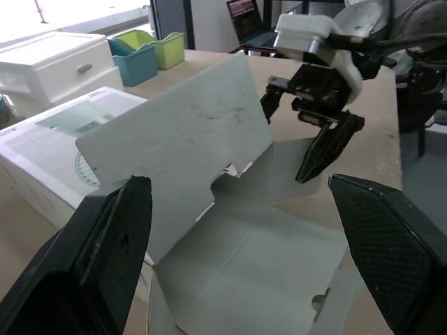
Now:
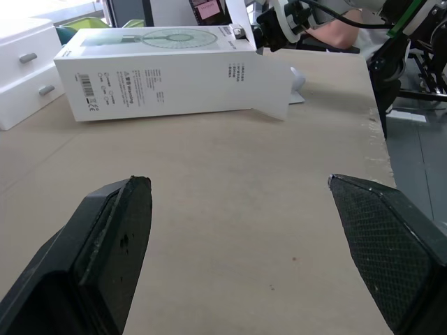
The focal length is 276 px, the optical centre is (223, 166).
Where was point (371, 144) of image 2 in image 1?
[380, 163]
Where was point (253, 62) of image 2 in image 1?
hidden
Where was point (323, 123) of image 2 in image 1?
hidden
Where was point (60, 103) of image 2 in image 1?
hidden
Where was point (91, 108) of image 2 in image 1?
hidden
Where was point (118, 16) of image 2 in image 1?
[161, 22]
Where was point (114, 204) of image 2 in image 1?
on the gripper
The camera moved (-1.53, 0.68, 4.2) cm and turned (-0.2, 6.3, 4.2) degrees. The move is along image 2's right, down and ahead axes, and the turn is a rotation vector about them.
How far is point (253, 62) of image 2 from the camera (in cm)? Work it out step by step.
In image 1: hidden, so can't triangulate
Depth ≈ 35.9 cm
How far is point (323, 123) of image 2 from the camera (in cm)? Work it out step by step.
In image 1: hidden, so can't triangulate
Depth ≈ 36.3 cm
